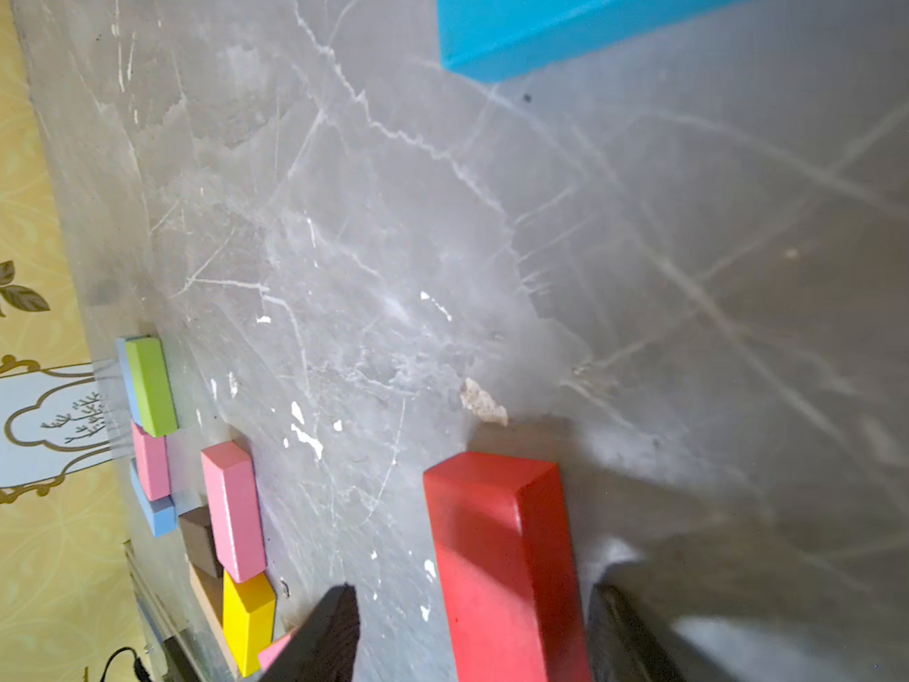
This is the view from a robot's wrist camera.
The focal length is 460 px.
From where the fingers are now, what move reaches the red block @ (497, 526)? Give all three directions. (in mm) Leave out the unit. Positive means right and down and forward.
6, -17, 5

